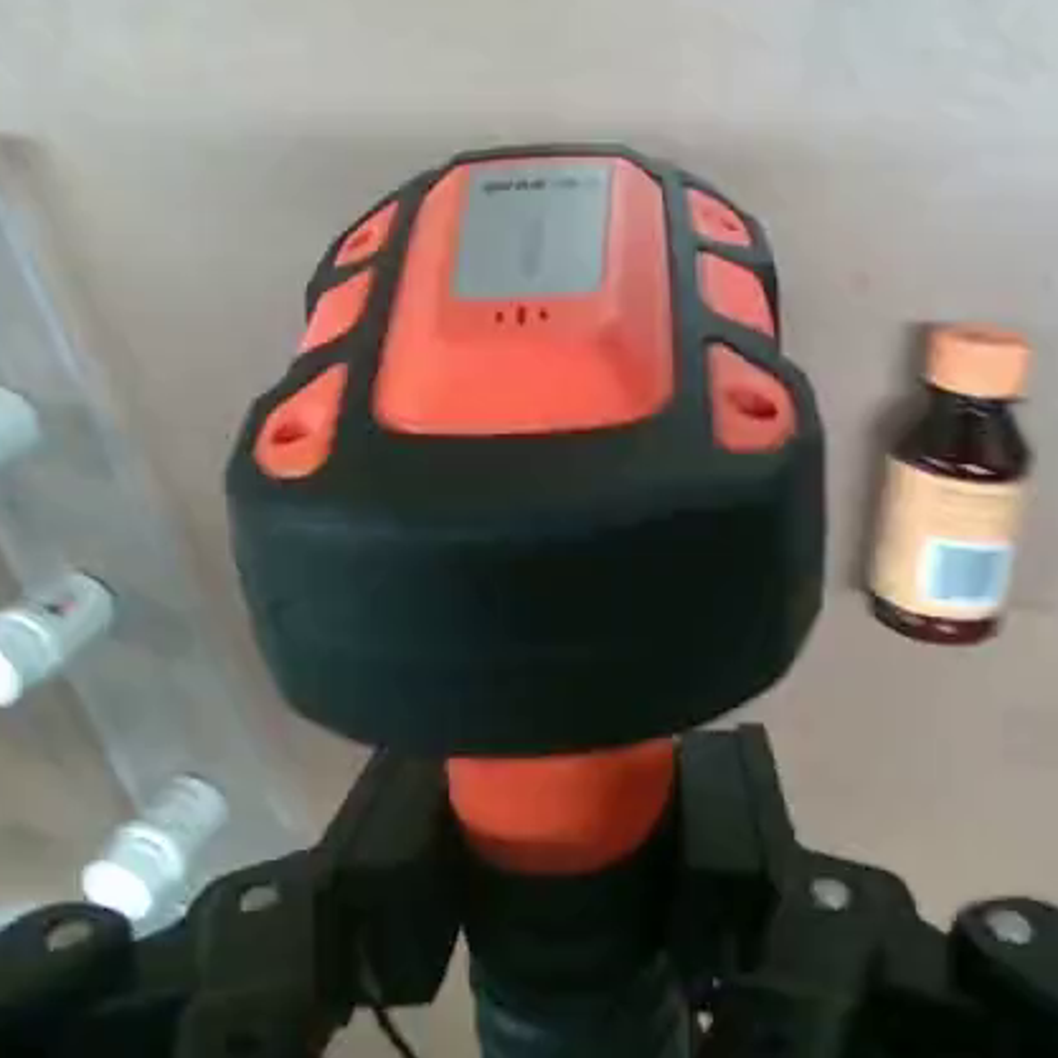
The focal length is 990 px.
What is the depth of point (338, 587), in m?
0.077
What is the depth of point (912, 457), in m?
0.301
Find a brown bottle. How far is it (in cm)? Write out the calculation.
Position in the image: (950, 498)
Edge pixels: (928, 640), (980, 327)
Size in pixels = √((980 - 928)² + (640 - 327)²) = 317 px
Physical size ≈ 10.0 cm
Depth = focal length · physical size / size in pixels = 990 · 10.0 / 317 = 31.2 cm
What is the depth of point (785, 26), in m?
0.298
